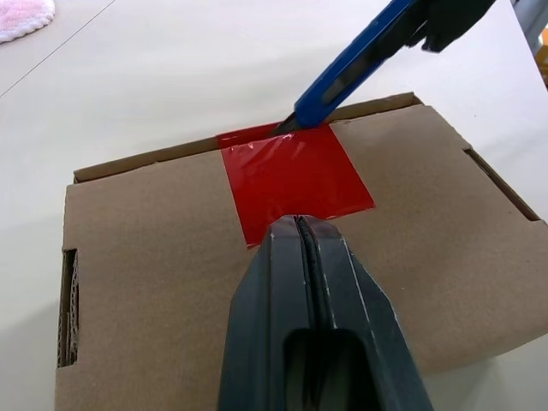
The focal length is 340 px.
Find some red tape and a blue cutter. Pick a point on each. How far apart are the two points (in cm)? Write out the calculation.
Red tape: at (293, 179), depth: about 13.1 cm
Blue cutter: at (355, 62), depth: about 14.3 cm
Offset in the image plane: about 5.8 cm
Depth offset = 14.3 - 13.1 = 1.2 cm
Total distance = sqrt(offset in the image plane^2 + depth offset^2) = sqrt(5.8^2 + 1.2^2) = 5.9 cm
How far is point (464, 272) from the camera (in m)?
0.106
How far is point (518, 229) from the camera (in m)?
0.116
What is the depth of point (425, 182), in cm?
13.0
